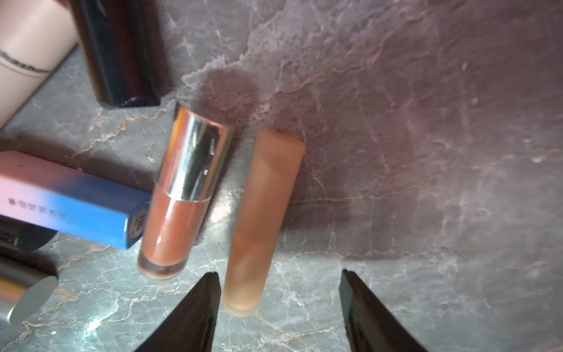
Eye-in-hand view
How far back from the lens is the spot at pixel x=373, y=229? around 10.2 cm
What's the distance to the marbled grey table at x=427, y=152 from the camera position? around 8.9 cm
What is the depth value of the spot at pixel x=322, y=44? around 7.8 cm
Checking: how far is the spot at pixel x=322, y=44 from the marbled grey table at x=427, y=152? around 6.4 cm
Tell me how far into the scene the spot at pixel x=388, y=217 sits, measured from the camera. around 9.9 cm
